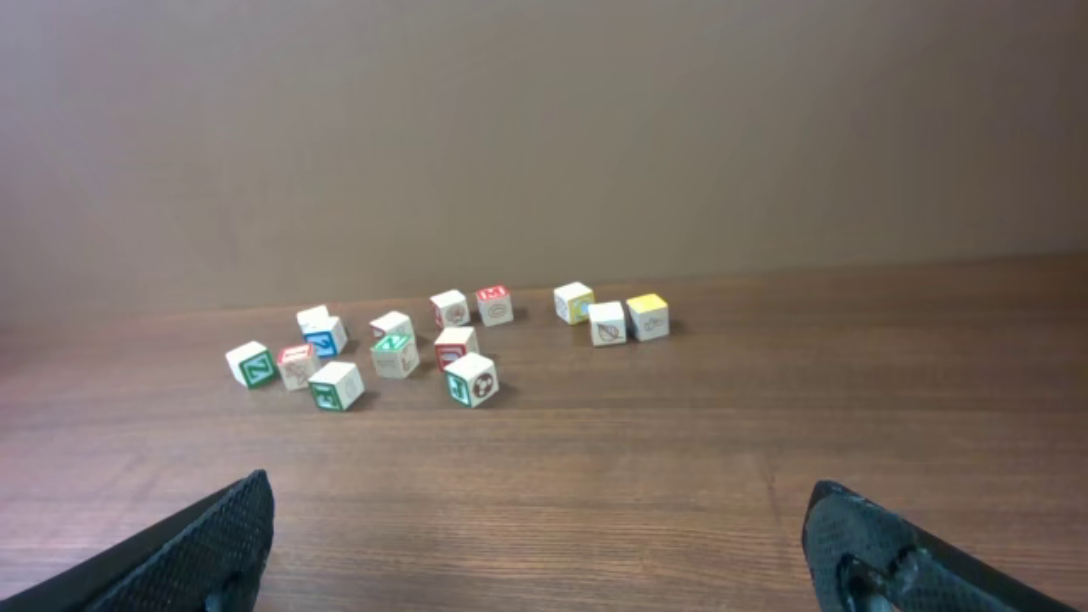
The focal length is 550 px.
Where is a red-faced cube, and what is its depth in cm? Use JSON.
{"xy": [454, 342], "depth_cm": 48.9}
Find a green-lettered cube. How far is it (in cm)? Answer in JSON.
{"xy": [250, 362], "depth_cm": 52.1}
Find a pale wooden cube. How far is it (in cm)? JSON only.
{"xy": [470, 373], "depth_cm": 44.2}
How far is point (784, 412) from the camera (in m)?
0.391
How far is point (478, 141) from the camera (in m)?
0.583
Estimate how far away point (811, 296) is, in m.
0.539
